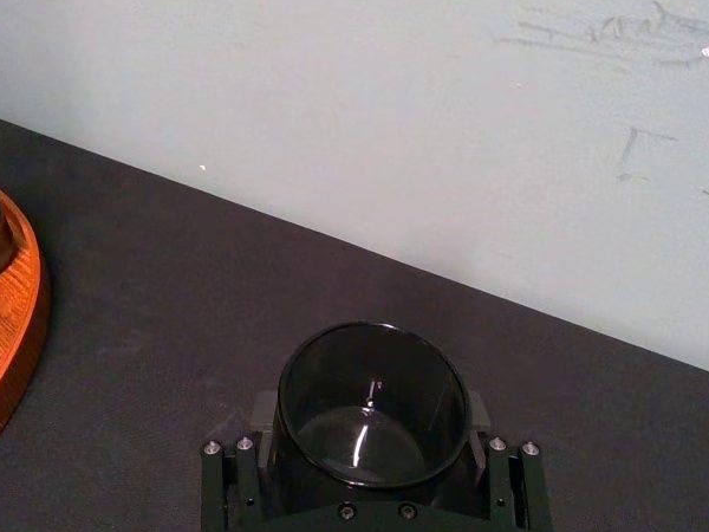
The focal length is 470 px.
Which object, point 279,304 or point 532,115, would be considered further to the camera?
point 279,304

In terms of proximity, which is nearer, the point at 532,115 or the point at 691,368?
the point at 532,115

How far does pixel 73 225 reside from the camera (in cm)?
30.8

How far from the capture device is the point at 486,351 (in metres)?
0.273

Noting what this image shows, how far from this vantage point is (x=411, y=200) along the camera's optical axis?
0.301 m

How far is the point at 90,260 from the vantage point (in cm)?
28.5

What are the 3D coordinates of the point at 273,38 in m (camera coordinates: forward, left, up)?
(0.272, 0.048, 0.134)

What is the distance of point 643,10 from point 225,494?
25.7cm

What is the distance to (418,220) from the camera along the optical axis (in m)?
0.307

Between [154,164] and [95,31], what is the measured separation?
0.097 m

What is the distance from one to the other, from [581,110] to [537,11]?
54 mm

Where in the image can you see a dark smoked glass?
(372,406)

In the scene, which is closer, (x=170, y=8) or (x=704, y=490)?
(x=704, y=490)

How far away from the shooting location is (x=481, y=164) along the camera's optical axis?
27.2cm

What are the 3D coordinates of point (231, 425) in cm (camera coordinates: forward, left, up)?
(21.4, 5.7, -7.4)

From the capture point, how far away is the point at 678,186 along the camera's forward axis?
0.241 metres

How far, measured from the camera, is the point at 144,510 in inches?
7.12

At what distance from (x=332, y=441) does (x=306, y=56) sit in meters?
0.212
